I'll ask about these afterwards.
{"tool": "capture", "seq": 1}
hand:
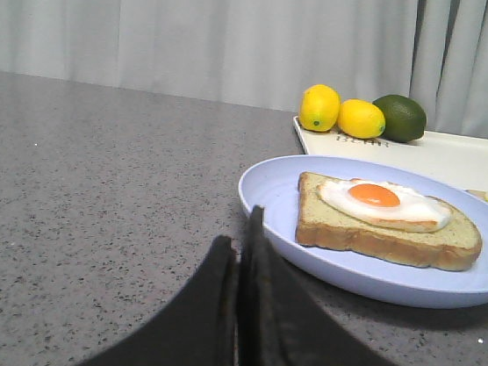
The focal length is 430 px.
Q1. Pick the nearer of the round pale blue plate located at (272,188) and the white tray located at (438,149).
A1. Comparing the round pale blue plate located at (272,188) and the white tray located at (438,149), the smaller distance from the camera belongs to the round pale blue plate.

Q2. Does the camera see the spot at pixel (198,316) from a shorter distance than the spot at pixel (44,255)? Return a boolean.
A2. true

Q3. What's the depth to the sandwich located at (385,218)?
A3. The sandwich located at (385,218) appears at a camera distance of 13 in.

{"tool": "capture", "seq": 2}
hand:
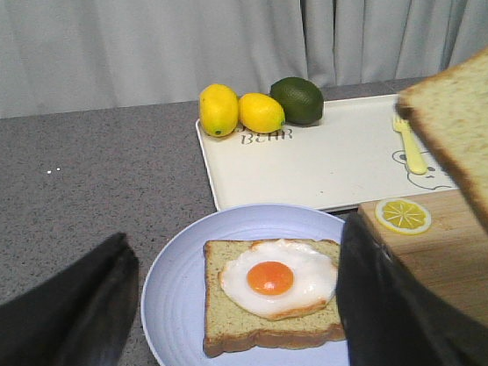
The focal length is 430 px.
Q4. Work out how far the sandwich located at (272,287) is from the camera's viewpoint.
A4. The depth of the sandwich located at (272,287) is 14 in.

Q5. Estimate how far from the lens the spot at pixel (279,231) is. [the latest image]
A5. Relative to the camera, the spot at pixel (279,231) sits at a depth of 18 in.

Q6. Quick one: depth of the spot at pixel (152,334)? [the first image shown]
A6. The z-distance from the camera to the spot at pixel (152,334) is 3 in.

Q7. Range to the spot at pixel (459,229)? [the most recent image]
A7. The estimated depth of the spot at pixel (459,229) from the camera is 18 in.

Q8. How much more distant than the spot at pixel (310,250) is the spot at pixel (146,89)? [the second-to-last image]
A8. Behind the spot at pixel (310,250), at a greater camera distance, sits the spot at pixel (146,89), by 18 in.

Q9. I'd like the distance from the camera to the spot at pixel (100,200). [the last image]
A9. Measured from the camera, the spot at pixel (100,200) is 21 in away.

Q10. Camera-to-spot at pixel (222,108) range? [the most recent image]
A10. The scene depth at the spot at pixel (222,108) is 24 in.

